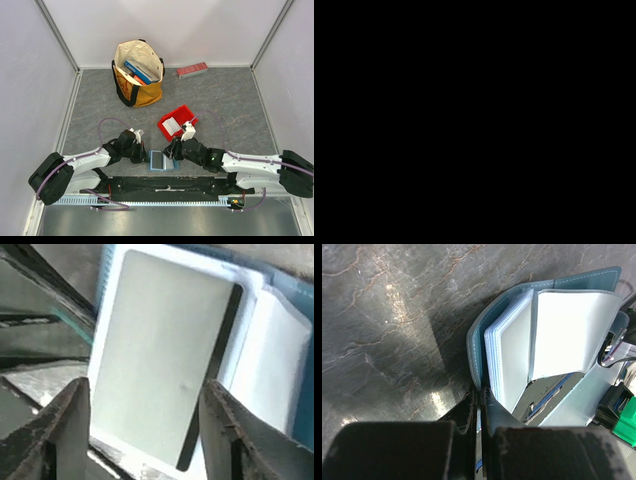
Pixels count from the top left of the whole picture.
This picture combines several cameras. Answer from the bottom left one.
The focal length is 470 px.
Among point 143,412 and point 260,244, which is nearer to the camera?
point 260,244

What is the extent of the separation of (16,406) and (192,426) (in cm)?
15.2

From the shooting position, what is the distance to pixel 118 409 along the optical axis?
0.215m

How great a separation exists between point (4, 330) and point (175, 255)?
3.34 inches

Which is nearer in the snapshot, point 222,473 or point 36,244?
point 222,473

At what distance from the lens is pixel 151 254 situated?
19.0 centimetres

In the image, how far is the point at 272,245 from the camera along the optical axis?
0.181 meters

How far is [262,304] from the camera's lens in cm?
17.3

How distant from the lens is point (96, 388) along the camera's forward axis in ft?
0.717

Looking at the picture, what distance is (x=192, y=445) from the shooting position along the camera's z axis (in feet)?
0.657

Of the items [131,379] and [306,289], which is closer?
[306,289]

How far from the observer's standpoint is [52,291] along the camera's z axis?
0.203 metres

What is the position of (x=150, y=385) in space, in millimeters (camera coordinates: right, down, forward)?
(-3, 10, 204)

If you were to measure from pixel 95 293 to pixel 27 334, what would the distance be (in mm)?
50

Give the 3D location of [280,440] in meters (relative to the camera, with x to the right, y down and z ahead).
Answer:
(0.025, 0.016, 0.096)

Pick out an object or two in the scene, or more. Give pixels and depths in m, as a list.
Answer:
- dark-striped white card [155,356]: 0.199 m

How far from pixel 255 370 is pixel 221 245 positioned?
5.6 cm

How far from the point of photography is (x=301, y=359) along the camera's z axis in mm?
174
